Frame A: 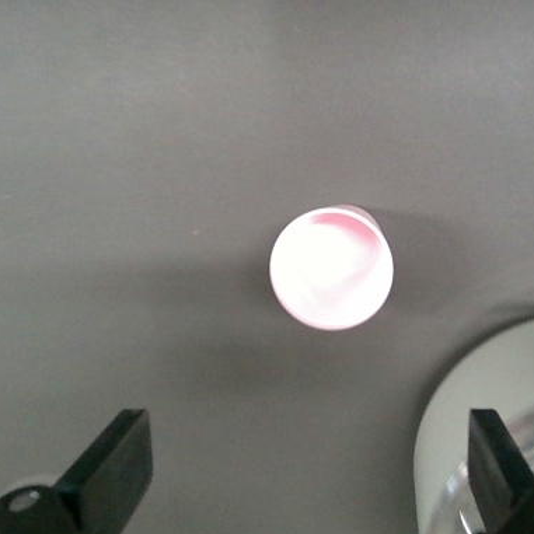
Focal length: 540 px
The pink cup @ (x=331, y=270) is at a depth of 39.4 cm.
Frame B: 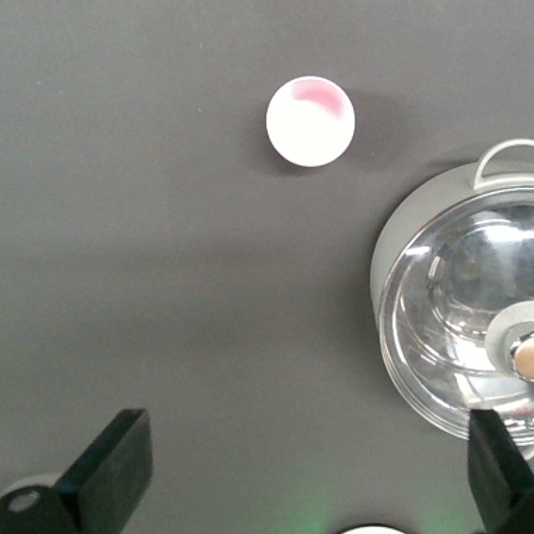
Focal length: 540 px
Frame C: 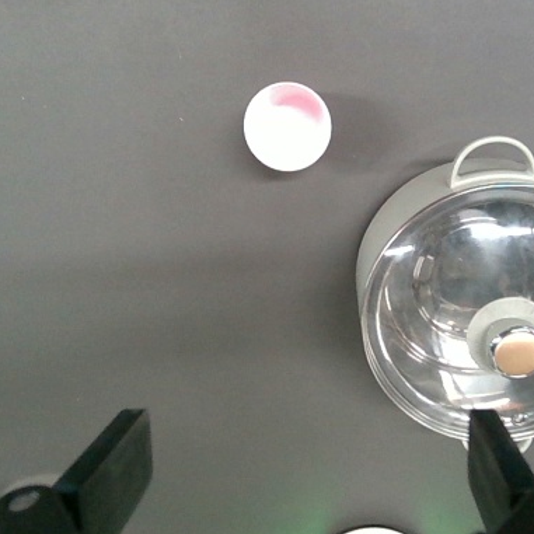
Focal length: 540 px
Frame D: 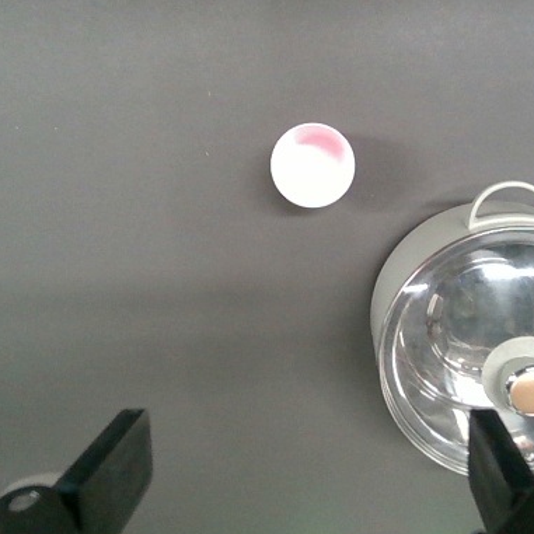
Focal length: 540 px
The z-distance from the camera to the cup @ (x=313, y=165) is 53.7 cm.
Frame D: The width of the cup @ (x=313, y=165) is 7.9 cm.
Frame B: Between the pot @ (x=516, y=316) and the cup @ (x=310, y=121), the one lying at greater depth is the cup.
